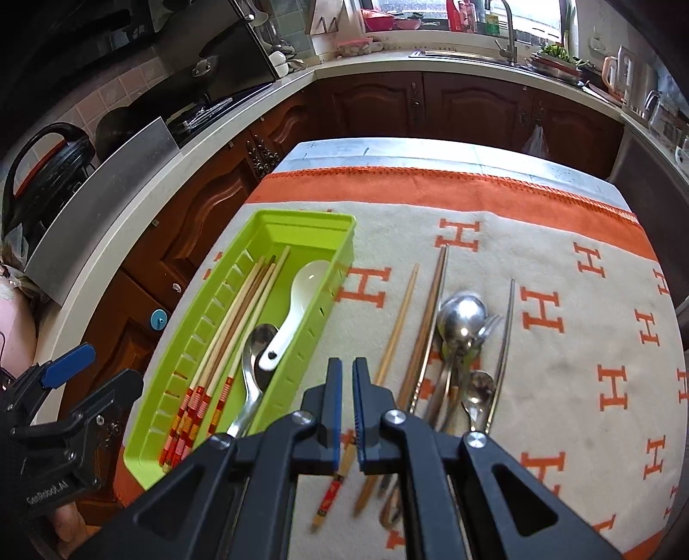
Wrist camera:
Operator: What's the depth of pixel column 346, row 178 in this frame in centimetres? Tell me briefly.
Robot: Depth: 34.6 cm.
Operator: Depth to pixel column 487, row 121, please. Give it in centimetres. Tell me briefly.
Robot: I'd say 61.6 cm.
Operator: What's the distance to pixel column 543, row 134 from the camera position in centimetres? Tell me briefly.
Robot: Pixel column 543, row 134 sits about 54.6 cm away.
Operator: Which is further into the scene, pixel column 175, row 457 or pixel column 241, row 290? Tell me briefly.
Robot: That's pixel column 241, row 290.
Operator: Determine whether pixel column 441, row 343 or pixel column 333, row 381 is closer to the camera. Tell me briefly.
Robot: Going with pixel column 333, row 381.
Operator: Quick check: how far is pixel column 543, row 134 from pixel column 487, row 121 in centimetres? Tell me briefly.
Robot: Somewhere around 20.1 cm.
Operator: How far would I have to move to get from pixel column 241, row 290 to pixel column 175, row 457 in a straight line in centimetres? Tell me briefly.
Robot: Estimated: 18.2 cm.
